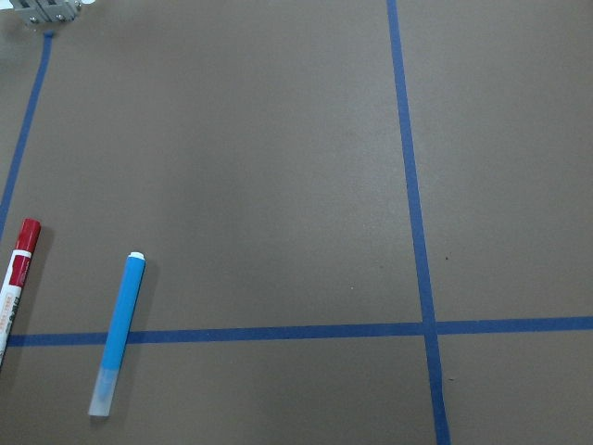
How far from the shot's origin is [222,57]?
0.47 meters

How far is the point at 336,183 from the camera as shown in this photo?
399mm

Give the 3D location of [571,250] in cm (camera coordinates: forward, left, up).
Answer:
(35.5, -22.8, -2.5)

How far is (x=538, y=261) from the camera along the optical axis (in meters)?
0.35

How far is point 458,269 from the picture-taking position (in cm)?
35.8

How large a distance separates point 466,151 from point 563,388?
21.1 centimetres

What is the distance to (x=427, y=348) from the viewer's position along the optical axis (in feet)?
1.11

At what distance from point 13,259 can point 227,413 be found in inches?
9.45

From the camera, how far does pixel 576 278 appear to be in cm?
34.6

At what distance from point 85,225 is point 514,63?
453 mm

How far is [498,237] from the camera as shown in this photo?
36.5 cm

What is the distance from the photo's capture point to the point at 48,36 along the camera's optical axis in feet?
1.67

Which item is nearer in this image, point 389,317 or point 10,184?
point 389,317

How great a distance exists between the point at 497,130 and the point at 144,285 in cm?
35.6

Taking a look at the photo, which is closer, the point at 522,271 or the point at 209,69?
the point at 522,271

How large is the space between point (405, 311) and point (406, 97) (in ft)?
0.70

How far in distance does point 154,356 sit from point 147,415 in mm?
45

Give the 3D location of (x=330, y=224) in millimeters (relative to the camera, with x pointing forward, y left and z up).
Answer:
(384, -30, -3)

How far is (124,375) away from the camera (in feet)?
1.15

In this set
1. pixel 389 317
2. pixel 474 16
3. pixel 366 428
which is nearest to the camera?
pixel 366 428

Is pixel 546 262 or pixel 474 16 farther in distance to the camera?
pixel 474 16

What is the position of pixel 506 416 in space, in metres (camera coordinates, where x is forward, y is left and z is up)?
(0.314, -0.154, -0.144)

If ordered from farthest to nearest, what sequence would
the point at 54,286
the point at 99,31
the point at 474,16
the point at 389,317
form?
the point at 99,31
the point at 474,16
the point at 54,286
the point at 389,317
